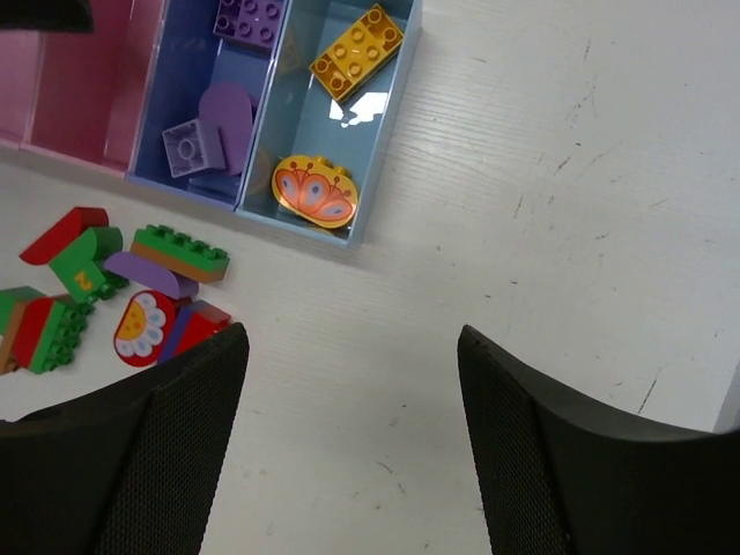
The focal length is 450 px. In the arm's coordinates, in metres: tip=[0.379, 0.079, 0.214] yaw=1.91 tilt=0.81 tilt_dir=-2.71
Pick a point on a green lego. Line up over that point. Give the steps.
Green lego: at (160, 237)
Going straight down, the gripper lands at: (389, 283)
Gap right in the image ≈ -0.171 m
Gap up in the image ≈ 0.035 m
Image right, in the arm's axes = (cos(yaw), sin(yaw)) = (cos(1.91), sin(1.91)) = (-0.333, 0.943)
Image up, in the arm's axes = (-sin(yaw), cos(yaw)) = (-0.943, -0.333)
Move = gap right * image right + gap up * image up = -0.171 * (-0.333, 0.943) + 0.035 * (-0.943, -0.333) = (0.024, -0.173) m
Goal = tip + move = (0.379, 0.079) + (0.024, -0.173) = (0.403, -0.094) m
Distance to move = sqrt(0.024^2 + (-0.173)^2) = 0.175 m
Lined up before the move (within 0.02 m)? 0.175 >= 0.02, so no
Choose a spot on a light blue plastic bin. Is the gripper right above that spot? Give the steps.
Light blue plastic bin: at (298, 120)
Going straight down, the gripper lands at: (389, 283)
Gap right in the image ≈ -0.068 m
Gap up in the image ≈ 0.123 m
Image right, in the arm's axes = (cos(yaw), sin(yaw)) = (cos(1.91), sin(1.91)) = (-0.333, 0.943)
Image up, in the arm's axes = (-sin(yaw), cos(yaw)) = (-0.943, -0.333)
Move = gap right * image right + gap up * image up = -0.068 * (-0.333, 0.943) + 0.123 * (-0.943, -0.333) = (-0.093, -0.105) m
Goal = tip + move = (0.379, 0.079) + (-0.093, -0.105) = (0.286, -0.026) m
Distance to move = sqrt((-0.093)^2 + (-0.105)^2) = 0.140 m
Lined up (within 0.02 m)? 0.140 >= 0.02, so no
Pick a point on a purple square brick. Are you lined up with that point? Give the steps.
Purple square brick: at (193, 147)
Going straight down, the gripper lands at: (389, 283)
Gap right in the image ≈ -0.128 m
Gap up in the image ≈ 0.095 m
Image right, in the arm's axes = (cos(yaw), sin(yaw)) = (cos(1.91), sin(1.91)) = (-0.333, 0.943)
Image up, in the arm's axes = (-sin(yaw), cos(yaw)) = (-0.943, -0.333)
Move = gap right * image right + gap up * image up = -0.128 * (-0.333, 0.943) + 0.095 * (-0.943, -0.333) = (-0.047, -0.152) m
Goal = tip + move = (0.379, 0.079) + (-0.047, -0.152) = (0.332, -0.073) m
Distance to move = sqrt((-0.047)^2 + (-0.152)^2) = 0.159 m
Lined up (within 0.02 m)? 0.159 >= 0.02, so no
